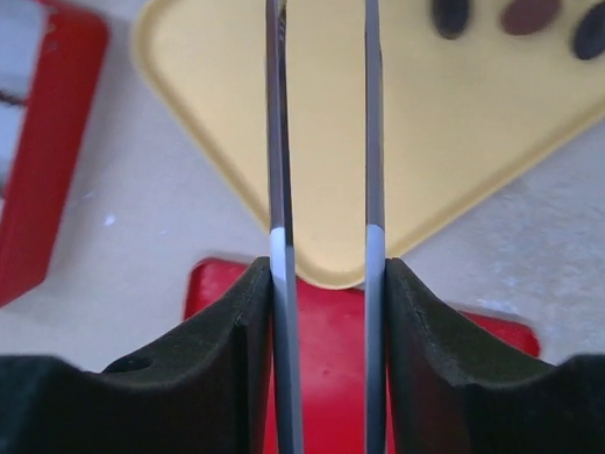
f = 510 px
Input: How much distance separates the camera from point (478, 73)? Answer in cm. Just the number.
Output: 31
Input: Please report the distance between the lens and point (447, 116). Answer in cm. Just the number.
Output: 31
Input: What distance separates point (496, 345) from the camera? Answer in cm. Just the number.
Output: 8
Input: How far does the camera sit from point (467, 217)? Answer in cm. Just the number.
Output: 33
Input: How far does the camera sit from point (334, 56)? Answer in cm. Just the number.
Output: 31
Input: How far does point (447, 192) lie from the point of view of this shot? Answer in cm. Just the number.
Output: 33
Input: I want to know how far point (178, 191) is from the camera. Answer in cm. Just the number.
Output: 35
